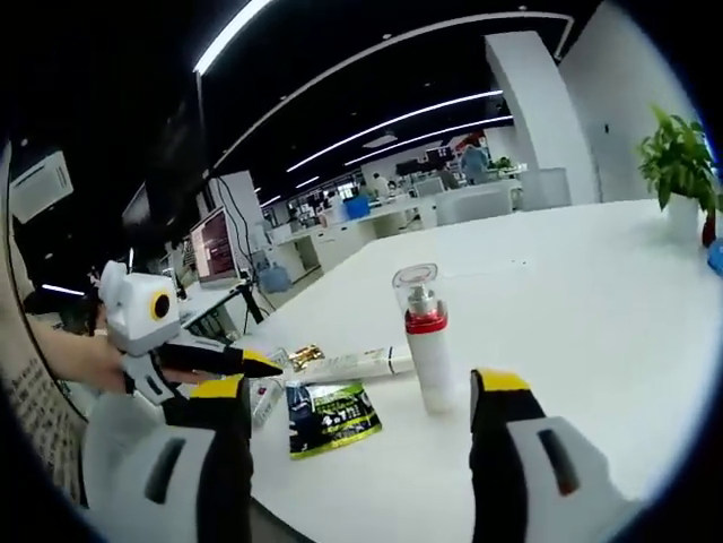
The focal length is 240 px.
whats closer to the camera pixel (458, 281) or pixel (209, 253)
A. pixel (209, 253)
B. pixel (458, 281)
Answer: B
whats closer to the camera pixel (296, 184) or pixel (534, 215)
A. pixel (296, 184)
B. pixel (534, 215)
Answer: B
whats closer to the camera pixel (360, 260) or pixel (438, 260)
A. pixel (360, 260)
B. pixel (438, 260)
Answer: B
